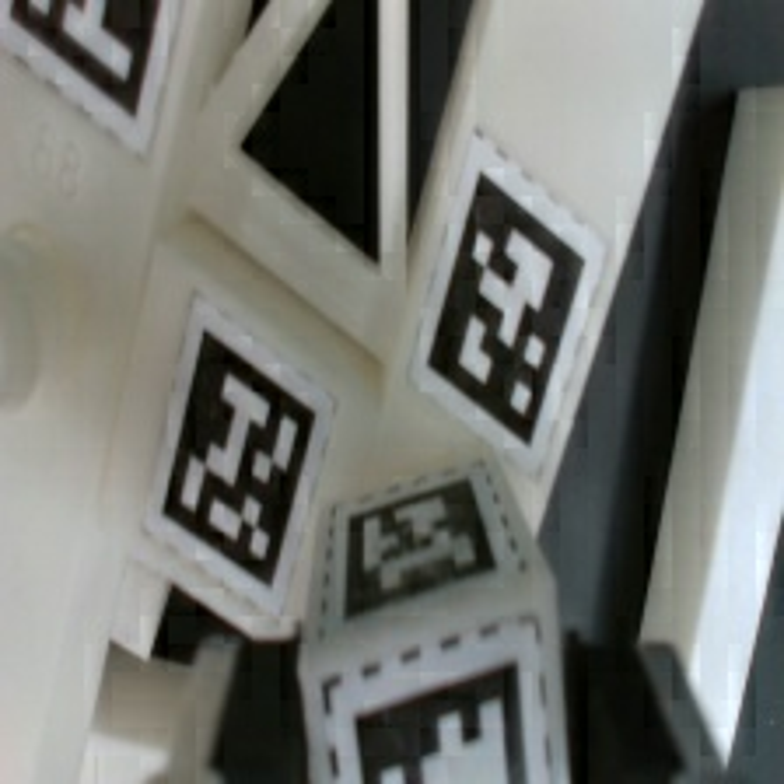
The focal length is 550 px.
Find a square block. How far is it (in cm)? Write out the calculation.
Position in the image: (432, 645)
Edges: (306, 634), (554, 619)
Span in pixels = √((554 − 306)² + (634 − 619)²) = 248 px
Real span ≈ 2.8 cm
Distance = focal length × real span / span in pixels = 550 × 2.8 / 248 = 6.2 cm
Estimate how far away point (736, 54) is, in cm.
18.5
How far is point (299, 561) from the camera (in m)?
0.102
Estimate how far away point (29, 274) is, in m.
0.089
